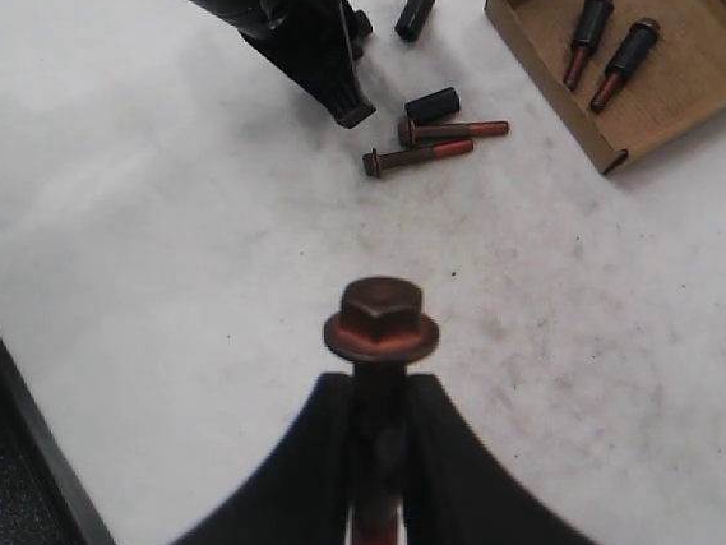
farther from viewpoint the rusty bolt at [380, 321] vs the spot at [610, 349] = spot at [610, 349]
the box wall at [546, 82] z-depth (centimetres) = 40.2
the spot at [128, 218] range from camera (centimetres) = 41.9
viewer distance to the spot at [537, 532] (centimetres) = 7.0
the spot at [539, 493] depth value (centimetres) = 36.4
